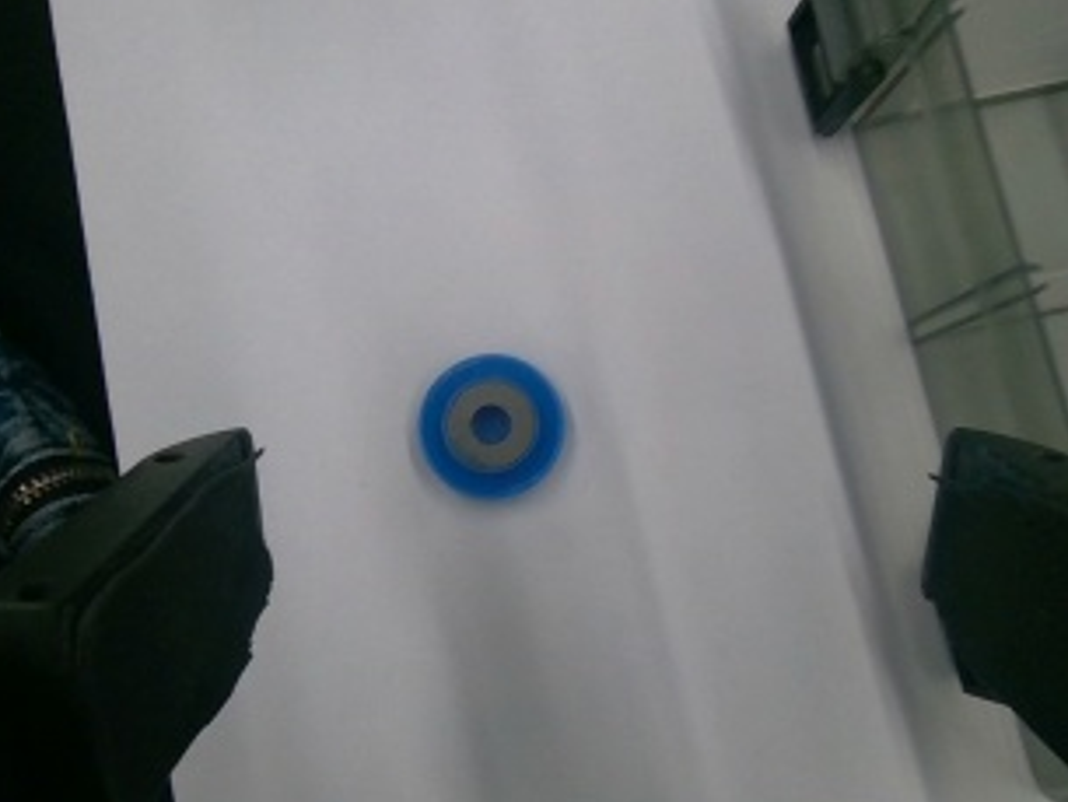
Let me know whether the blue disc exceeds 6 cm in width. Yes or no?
no
